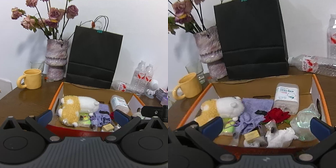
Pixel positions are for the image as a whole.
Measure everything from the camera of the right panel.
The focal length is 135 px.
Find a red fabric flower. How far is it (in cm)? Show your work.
Pixel: (276, 114)
Edges: (264, 116), (290, 115)
Size in pixels = sqrt((290 - 264)**2 + (116 - 115)**2) = 26 px
Actual size ~ 6.4 cm
Depth = focal length * actual size / size in pixels = 135 * 6.4 / 26 = 33.2 cm
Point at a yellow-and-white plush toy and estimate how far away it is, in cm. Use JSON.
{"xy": [221, 107], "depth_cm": 31.4}
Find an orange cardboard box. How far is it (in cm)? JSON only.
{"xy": [321, 95], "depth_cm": 27.8}
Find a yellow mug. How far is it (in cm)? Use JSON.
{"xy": [188, 87], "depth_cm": 49.2}
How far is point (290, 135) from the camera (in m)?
0.246
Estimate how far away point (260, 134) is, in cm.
28.2
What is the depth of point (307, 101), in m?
0.374
